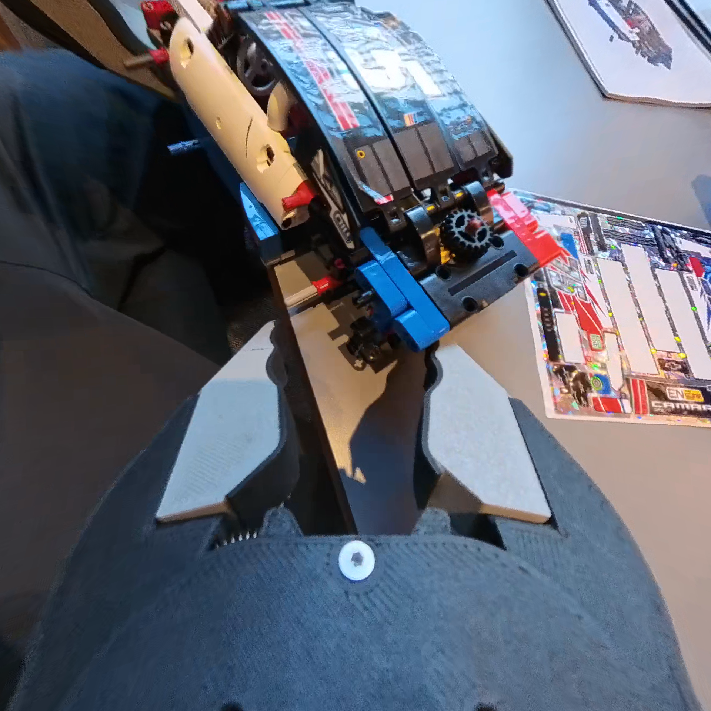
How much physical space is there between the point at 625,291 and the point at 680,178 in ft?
0.532

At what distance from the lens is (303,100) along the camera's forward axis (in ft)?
0.326

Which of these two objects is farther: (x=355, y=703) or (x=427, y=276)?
(x=427, y=276)

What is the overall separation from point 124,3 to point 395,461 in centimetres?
32.6

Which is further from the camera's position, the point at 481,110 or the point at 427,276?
the point at 481,110

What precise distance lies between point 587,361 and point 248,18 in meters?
0.226

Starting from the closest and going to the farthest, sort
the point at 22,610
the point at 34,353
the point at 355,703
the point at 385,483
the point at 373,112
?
the point at 355,703
the point at 373,112
the point at 385,483
the point at 22,610
the point at 34,353

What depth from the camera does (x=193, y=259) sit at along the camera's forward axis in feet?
1.285

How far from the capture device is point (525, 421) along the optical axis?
0.083m

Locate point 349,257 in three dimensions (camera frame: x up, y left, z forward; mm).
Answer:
(38, 2, 115)

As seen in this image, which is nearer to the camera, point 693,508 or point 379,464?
point 379,464

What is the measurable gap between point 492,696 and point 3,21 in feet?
4.246

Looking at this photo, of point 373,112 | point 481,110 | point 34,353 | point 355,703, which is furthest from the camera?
point 481,110

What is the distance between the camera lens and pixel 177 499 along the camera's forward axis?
0.205ft

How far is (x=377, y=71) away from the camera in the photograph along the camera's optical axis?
112 millimetres

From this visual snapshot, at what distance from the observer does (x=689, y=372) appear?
19.1 cm

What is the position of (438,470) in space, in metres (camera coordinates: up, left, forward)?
(-0.027, -0.019, 0.069)

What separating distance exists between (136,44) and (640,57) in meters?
0.468

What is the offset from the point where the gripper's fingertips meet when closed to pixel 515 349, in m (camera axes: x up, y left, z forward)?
(-0.010, -0.092, 0.018)

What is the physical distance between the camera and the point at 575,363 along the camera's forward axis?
17.6 centimetres

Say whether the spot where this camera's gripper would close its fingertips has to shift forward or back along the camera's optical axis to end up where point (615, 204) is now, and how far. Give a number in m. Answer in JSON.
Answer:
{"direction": "forward", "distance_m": 0.079}

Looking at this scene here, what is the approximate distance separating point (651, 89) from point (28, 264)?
59.0cm

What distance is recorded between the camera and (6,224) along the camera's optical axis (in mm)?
238

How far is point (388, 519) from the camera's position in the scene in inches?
5.07

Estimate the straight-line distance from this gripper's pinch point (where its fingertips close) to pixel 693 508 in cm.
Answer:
20.7

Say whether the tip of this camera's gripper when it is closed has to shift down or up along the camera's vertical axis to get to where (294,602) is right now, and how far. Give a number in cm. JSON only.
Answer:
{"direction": "down", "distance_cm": 5.1}

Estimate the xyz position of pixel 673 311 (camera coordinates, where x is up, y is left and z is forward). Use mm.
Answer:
(30, -220, 206)
